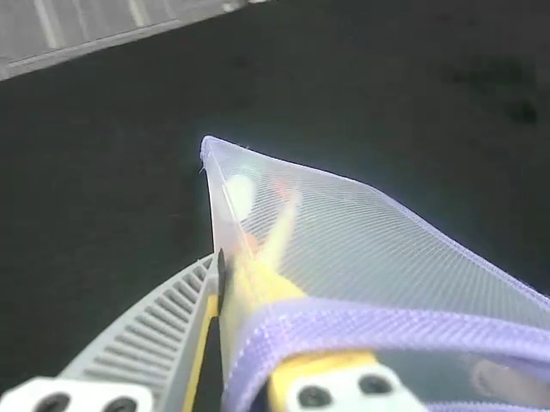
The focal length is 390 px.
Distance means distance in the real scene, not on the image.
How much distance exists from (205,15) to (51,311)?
0.265 m

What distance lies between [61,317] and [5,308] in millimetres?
38

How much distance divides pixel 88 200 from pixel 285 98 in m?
0.173

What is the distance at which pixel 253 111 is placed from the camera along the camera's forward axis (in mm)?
317

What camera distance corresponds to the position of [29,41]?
0.321 meters

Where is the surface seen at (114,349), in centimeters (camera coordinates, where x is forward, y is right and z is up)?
(8.7, -3.6, -3.2)

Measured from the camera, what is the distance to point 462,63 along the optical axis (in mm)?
347

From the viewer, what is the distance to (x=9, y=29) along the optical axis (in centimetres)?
32.1

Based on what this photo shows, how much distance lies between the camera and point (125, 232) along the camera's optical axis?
0.282 meters

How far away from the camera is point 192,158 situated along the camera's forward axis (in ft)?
0.990

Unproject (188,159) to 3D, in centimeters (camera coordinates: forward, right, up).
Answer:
(30.1, -6.7, 3.6)

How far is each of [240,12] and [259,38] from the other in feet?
0.099

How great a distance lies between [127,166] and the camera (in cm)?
29.5

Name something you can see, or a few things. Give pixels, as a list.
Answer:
- pouch (361, 249)

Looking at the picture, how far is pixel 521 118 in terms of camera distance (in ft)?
1.120
